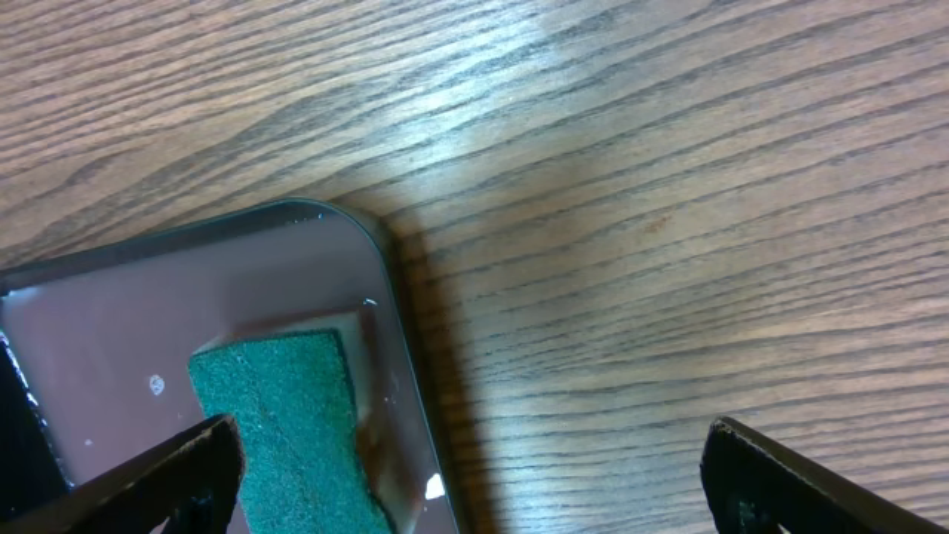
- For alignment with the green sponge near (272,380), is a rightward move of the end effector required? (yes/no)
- No.
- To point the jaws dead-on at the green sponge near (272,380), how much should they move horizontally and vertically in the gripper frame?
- Left by 6.6 centimetres, down by 3.0 centimetres.
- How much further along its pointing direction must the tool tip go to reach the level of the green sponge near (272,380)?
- 5.7 centimetres.
